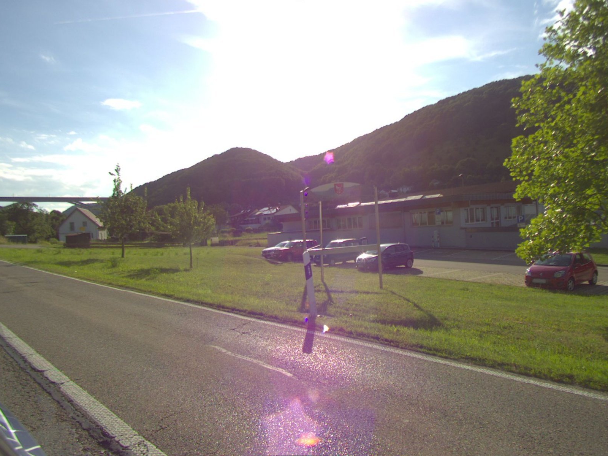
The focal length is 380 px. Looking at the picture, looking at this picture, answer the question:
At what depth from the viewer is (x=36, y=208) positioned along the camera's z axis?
77616 millimetres

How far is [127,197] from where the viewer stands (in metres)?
29.0

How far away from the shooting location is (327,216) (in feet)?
167

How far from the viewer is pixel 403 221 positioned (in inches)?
1594

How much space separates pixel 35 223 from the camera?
7751cm

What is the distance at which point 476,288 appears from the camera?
50.5 feet

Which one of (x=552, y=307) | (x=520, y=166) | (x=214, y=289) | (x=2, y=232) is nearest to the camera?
(x=552, y=307)

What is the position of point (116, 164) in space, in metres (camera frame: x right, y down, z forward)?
(-14.73, -4.86, 29.72)

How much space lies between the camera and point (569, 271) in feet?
48.9

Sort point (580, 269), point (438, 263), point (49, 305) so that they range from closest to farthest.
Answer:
point (49, 305), point (580, 269), point (438, 263)

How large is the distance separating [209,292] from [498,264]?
21.1 metres

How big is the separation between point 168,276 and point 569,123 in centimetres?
1426

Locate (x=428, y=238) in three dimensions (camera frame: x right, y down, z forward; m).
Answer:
(12.54, 1.02, 38.04)

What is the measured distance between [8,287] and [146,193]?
19773 millimetres

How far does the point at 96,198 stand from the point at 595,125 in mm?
30138

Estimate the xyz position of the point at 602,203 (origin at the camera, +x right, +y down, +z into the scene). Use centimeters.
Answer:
(763, -60, 971)

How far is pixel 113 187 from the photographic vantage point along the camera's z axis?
95.0ft

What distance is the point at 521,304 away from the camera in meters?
10.3

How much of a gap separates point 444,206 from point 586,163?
28.1 meters

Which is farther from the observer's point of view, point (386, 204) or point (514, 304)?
point (386, 204)

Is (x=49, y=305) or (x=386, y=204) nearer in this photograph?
(x=49, y=305)

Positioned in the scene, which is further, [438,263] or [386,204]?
[386,204]

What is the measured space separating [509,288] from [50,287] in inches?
641
